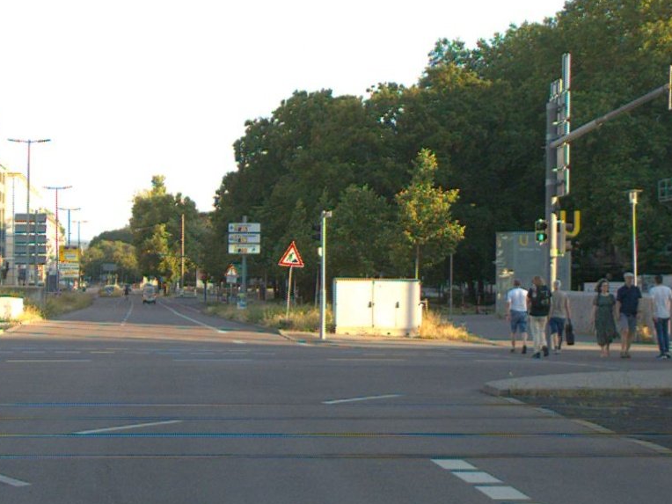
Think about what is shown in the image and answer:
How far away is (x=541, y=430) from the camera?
13.5m

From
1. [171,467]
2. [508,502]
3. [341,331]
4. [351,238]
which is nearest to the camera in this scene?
[508,502]

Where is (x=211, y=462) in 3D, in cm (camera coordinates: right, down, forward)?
(-96, 155, 1096)

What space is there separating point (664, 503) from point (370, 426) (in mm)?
4870

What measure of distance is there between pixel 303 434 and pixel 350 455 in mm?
1461

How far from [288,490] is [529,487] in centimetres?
166

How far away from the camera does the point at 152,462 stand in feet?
36.2

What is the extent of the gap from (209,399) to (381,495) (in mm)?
7695

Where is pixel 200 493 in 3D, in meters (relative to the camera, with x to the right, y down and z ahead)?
(-0.90, 1.53, 9.40)

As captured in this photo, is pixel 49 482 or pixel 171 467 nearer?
pixel 49 482

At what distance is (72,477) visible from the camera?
992cm

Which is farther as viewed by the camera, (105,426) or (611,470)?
(105,426)

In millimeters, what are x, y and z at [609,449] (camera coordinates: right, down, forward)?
(2243, 1564, 12121)

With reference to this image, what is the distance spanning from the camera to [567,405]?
54.2 feet

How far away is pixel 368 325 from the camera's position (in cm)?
4611

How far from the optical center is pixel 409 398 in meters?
17.4

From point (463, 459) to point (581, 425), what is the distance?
2.96 meters

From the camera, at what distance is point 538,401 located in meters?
16.9

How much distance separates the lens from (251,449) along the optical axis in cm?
1188

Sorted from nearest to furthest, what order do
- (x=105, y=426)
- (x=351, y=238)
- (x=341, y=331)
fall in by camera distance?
1. (x=105, y=426)
2. (x=341, y=331)
3. (x=351, y=238)

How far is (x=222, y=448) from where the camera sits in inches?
469

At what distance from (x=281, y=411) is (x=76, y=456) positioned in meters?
4.51

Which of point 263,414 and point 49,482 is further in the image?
point 263,414
